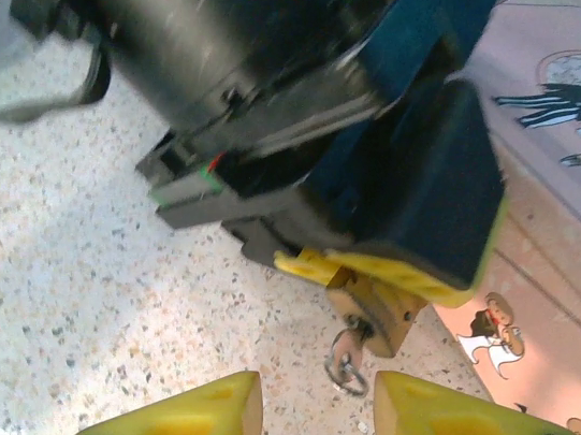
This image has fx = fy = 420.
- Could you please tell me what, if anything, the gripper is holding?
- Nothing that can be seen.
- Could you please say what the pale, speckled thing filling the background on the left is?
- It is a speckled surface that looks like terrazzo.
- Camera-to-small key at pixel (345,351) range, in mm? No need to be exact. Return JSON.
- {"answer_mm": 119}
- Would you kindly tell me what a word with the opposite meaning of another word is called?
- A word with the opposite meaning is called an antonym.
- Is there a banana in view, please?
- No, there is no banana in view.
